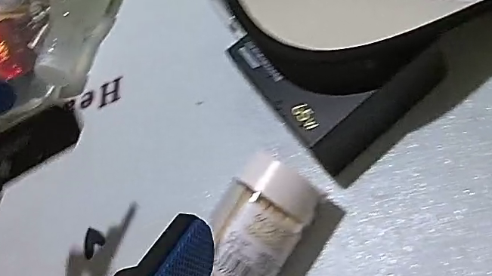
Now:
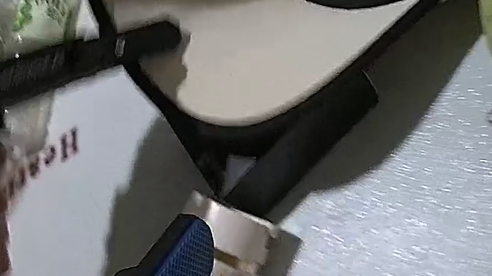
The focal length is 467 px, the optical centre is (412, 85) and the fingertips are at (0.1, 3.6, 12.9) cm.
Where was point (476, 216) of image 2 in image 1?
out of view
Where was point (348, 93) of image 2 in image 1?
[413, 79]
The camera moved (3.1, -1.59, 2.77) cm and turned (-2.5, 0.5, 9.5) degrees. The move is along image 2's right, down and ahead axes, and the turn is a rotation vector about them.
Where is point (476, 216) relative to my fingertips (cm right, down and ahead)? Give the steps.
Match in image 1: out of view, so can't triangulate
Depth ≈ 23.2 cm
Right of the camera ≈ 3.3 cm
Down from the camera ≈ 6.7 cm
From the fingertips = (right, down, depth) - fingertips = (3.3, 6.7, 23.2) - (0.1, 3.6, 12.9) = (3.2, 3.1, 10.3) cm
Between the fingers? no
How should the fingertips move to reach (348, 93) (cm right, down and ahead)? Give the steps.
Match in image 1: (413, 79)
Lens distortion: small
Without the rotation = (413, 79) rotated by (2.5, -0.5, -9.5) degrees = (406, 59)
Parallax in x = 406 - 348 = 58 px
Pixels from centre = 406 - 412 = -6 px
Depth = (focal length · move right - pixels from centre · move ahead) / parallax = (467 · 3.1 - (-6) · 2.77) / 58 = (1447.7 - (-16.62)) / 58 = 1464.32 / 58 = 25.2 cm
Right of the camera = (x - centre x) · depth / focal length = (348 - 412) · 25.2 / 467 = -3.5 cm
Down from the camera = (y - centre y) · depth / focal length = (93 - 85) · 25.2 / 467 = 0.4 cm
From the fingertips = (right, down, depth) - fingertips = (-3.5, 0.4, 25.2) - (0.1, 3.6, 12.9) = (-3.6, -3.2, 12.3) cm
Between the fingers? no
